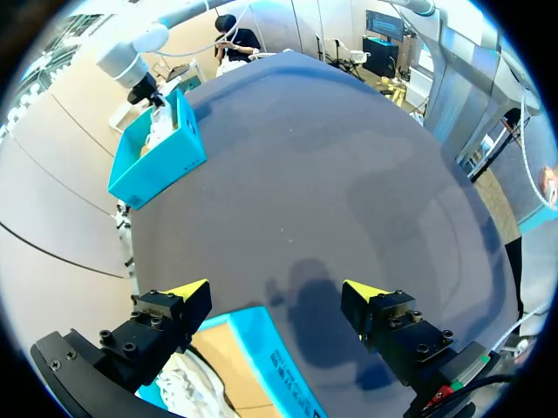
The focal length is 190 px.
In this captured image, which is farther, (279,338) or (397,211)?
(397,211)

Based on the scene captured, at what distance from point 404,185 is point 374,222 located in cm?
12.8

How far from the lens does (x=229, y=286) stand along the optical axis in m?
0.339

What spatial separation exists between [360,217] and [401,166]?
0.183 metres

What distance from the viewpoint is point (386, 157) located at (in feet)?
1.258

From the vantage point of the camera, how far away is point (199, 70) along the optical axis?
1.508 meters

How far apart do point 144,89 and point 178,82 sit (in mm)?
1318

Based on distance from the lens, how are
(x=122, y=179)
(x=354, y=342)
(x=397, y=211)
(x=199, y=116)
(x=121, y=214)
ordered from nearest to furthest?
(x=354, y=342), (x=397, y=211), (x=122, y=179), (x=199, y=116), (x=121, y=214)

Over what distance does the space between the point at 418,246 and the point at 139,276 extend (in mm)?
689

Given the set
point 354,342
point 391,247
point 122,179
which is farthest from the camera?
point 122,179

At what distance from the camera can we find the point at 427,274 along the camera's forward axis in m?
0.263

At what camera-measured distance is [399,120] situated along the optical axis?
42.2 cm

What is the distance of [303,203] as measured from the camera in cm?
37.9

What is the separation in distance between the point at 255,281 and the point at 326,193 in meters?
0.229

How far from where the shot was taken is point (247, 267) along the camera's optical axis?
348mm

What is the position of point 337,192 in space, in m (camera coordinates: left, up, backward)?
(-0.127, 0.043, -0.373)

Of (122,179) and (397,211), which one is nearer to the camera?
(397,211)

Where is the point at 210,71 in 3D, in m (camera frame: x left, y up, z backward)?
(0.789, 1.673, -1.597)

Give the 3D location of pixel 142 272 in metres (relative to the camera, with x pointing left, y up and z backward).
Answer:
(0.374, -0.163, -0.393)

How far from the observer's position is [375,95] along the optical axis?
485 millimetres

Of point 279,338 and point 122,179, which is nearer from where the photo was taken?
point 279,338

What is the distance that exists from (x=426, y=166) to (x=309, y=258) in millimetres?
384

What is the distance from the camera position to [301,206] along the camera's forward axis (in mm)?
377
